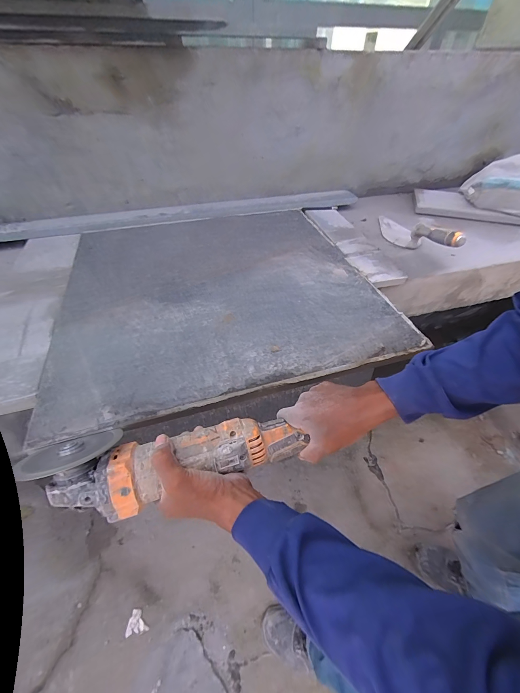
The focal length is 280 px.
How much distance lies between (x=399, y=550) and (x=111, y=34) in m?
1.560

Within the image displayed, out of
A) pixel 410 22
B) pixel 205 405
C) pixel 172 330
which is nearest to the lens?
pixel 205 405

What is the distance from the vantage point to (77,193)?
73.8cm

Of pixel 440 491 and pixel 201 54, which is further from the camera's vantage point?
pixel 440 491

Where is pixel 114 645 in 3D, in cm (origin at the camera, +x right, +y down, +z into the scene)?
(-40.3, 82.9, 77.7)

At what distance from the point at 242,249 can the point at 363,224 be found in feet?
1.350

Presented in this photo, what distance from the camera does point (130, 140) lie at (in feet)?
2.297

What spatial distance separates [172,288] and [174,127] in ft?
1.536

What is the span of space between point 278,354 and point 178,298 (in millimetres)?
236

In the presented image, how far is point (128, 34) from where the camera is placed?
0.579 m

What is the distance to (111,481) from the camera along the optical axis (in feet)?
0.991

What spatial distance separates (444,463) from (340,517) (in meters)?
0.490

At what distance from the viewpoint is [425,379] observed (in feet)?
1.033

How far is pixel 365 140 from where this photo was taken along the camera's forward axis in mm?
870

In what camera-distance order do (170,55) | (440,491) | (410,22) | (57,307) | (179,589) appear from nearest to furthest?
(57,307), (170,55), (179,589), (440,491), (410,22)

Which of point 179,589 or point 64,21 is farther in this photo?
point 179,589

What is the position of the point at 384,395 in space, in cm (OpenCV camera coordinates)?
(14.5, 5.7, 32.7)

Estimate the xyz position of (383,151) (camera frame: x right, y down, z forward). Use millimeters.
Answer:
(401, -633, 907)

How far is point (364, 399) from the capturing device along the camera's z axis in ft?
1.096

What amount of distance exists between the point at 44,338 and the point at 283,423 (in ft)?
1.405

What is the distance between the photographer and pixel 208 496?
295 mm

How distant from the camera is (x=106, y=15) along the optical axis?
21.64 inches

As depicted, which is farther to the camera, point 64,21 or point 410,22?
point 410,22
